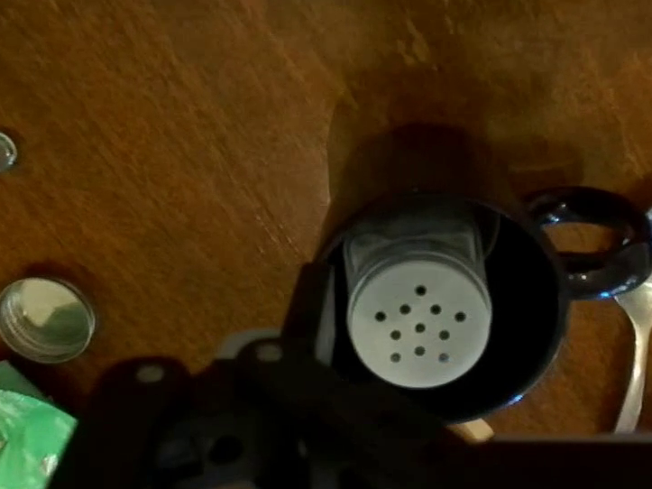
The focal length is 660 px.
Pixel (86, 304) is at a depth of 315 mm.
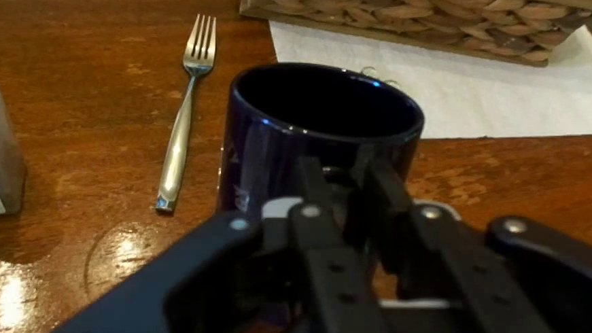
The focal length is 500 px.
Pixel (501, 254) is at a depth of 123 mm.
